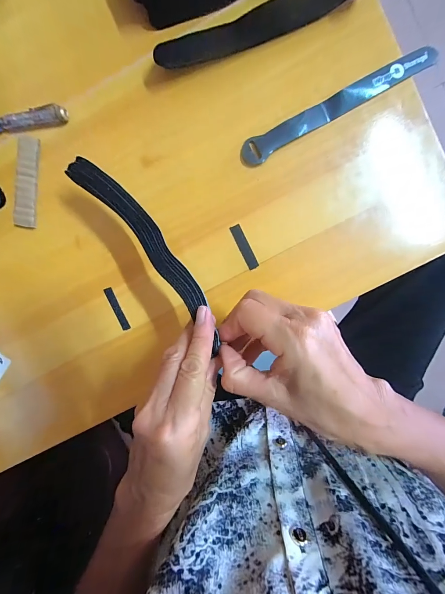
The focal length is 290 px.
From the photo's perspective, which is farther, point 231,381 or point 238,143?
point 238,143

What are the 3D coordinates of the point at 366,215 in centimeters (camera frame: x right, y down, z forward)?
(14.3, -8.1, 28.5)

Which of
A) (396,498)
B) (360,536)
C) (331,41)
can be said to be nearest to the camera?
(360,536)

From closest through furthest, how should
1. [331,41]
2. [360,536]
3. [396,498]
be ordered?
[360,536]
[396,498]
[331,41]

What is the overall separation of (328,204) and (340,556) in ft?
0.92

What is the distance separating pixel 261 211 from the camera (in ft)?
0.94

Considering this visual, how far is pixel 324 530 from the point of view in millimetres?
203

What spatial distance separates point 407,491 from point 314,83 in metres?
0.36

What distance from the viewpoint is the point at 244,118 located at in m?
0.28

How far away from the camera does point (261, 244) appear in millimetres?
292

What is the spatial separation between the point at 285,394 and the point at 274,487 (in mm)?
104

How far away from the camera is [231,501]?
227 millimetres

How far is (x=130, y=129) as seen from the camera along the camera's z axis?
0.29 m

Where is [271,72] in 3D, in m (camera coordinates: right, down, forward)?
(0.047, -0.215, 0.276)

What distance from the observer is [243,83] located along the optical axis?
279 mm

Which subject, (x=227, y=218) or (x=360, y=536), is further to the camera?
(x=227, y=218)

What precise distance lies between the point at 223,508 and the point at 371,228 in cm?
28.2

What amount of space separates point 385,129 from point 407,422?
257 mm

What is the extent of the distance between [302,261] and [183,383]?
0.17 meters

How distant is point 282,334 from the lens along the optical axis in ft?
0.57

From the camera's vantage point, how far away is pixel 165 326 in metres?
0.30

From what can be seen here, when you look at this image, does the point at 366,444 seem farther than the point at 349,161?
No

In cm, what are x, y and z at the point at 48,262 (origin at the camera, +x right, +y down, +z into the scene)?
(-18.0, -3.6, 29.7)
